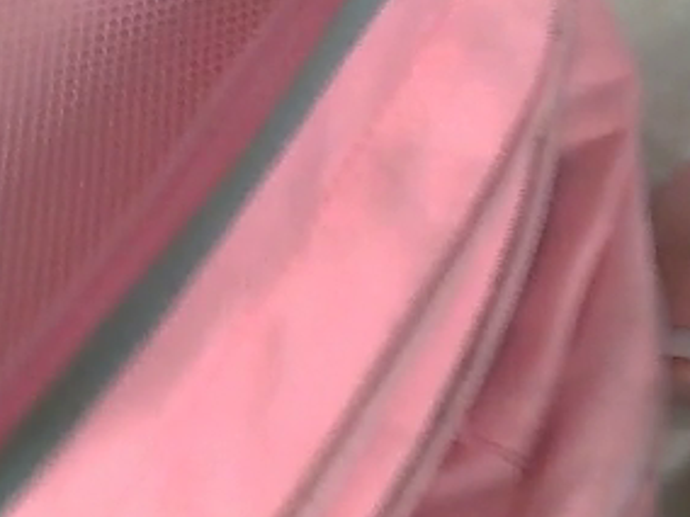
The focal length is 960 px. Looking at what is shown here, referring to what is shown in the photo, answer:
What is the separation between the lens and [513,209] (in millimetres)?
197

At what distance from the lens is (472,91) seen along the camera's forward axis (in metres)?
0.19

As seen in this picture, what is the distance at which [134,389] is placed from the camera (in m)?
0.14

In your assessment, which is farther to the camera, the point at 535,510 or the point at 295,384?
the point at 535,510

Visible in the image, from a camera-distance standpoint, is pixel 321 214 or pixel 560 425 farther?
pixel 560 425

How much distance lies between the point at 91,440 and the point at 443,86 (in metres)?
0.09

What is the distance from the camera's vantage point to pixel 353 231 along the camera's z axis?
172 millimetres

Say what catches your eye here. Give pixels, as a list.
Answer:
- pink fabric (54,158)

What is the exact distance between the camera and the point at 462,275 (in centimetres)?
18.8

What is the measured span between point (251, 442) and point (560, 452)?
3.01 inches

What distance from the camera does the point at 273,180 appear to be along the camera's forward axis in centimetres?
15.4

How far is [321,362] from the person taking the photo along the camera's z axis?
0.550 feet

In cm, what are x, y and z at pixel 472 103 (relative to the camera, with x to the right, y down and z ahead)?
(2.5, -3.0, 18.7)

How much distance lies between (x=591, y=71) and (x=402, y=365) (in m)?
0.11

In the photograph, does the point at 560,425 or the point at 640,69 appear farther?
the point at 640,69

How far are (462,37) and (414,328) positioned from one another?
5.7cm

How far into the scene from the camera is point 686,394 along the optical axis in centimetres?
27.4

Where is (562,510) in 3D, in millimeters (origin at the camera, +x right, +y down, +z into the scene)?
(46, 53, 198)
